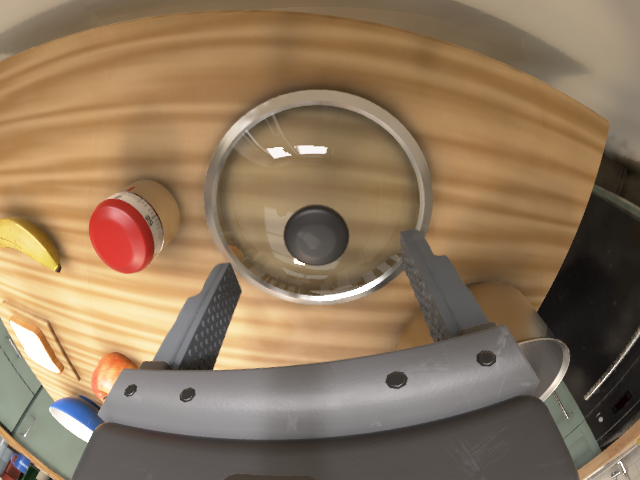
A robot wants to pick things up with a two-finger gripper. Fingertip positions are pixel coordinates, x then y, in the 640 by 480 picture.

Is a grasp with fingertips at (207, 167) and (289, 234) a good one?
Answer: No

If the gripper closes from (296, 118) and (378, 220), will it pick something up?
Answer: No

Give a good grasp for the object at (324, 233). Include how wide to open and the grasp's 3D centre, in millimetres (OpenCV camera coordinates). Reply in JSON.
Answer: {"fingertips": [[274, 218], [362, 221]], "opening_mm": 62, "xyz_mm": [-1, -14, 207]}

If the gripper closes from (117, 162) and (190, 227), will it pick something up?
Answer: No

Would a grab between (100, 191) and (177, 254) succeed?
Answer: Yes

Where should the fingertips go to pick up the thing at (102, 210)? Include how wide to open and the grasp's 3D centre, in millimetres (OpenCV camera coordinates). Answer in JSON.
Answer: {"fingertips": [[106, 182], [166, 264]], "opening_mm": 84, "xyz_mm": [-147, -12, 205]}

